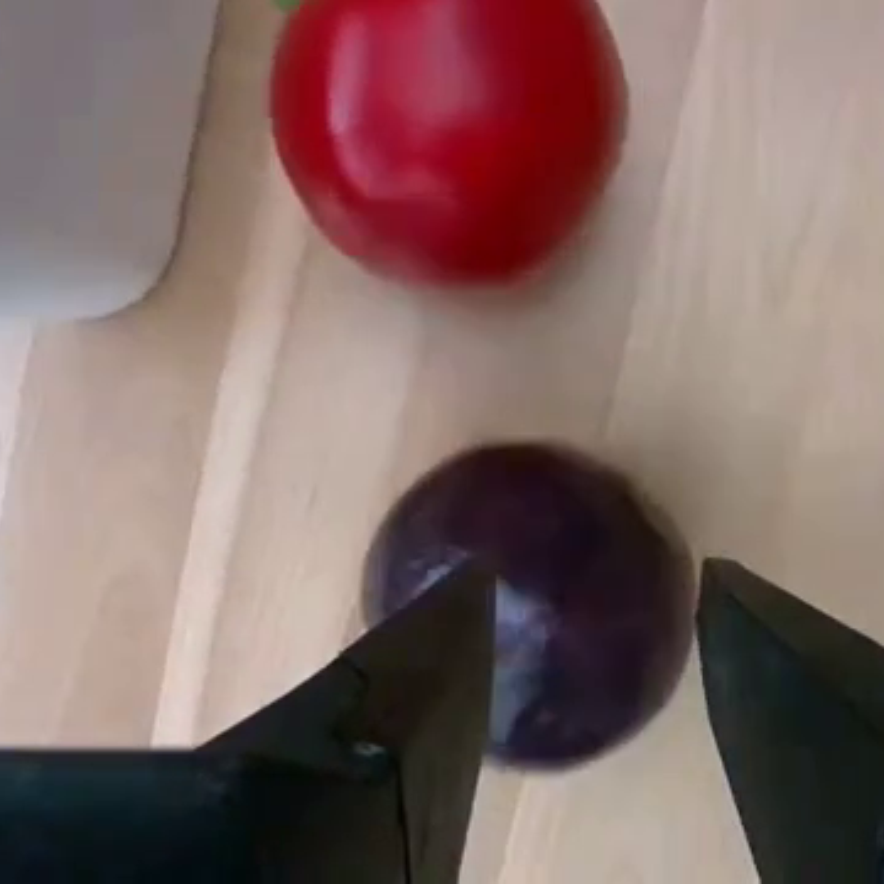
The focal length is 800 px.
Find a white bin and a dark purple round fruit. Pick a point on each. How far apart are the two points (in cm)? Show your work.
White bin: pixel (60, 82), depth ≈ 13.0 cm
Dark purple round fruit: pixel (529, 511), depth ≈ 14.4 cm
Offset in the image plane ≈ 10.6 cm
Depth offset = 14.4 − 13.0 = 1.4 cm
Total distance = √(offset in the image plane² + depth offset²) = √(10.6² + 1.4²) = 10.7 cm
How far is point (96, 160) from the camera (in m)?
0.15
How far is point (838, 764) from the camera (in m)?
0.07
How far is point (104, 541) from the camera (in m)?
0.20
